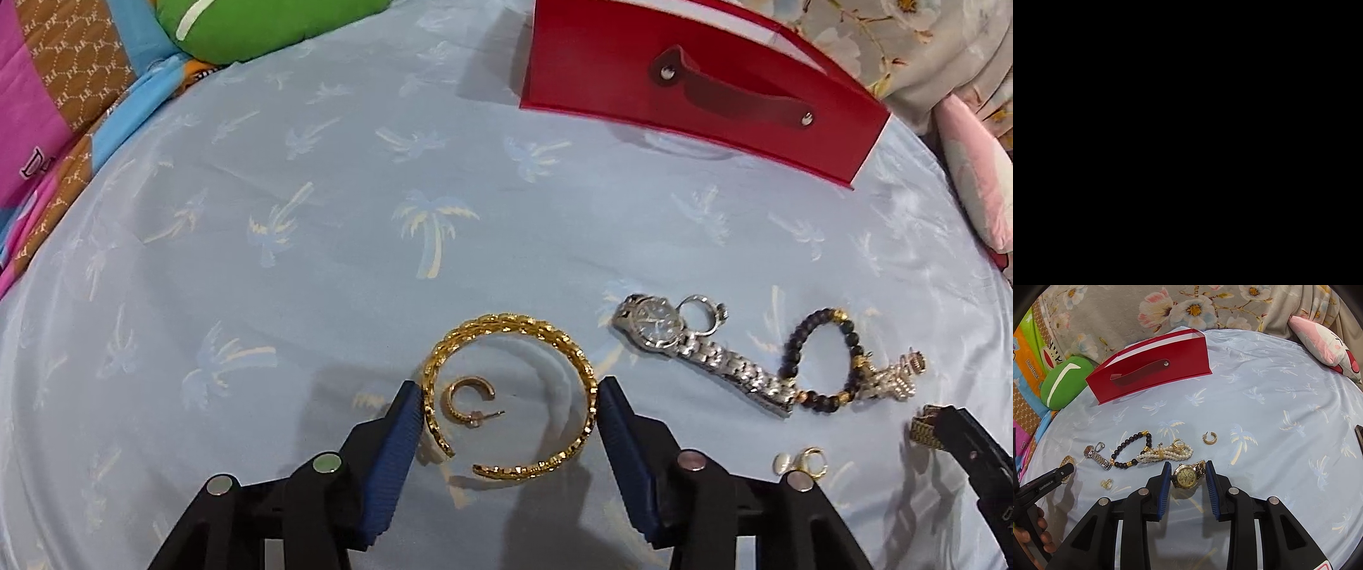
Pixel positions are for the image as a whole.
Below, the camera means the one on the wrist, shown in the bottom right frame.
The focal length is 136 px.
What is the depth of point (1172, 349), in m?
0.249
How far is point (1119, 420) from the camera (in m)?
0.244
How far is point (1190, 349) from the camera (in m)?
0.251
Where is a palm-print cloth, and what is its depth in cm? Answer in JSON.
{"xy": [1275, 416], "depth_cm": 17.3}
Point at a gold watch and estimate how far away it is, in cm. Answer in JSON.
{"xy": [1186, 477], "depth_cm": 11.7}
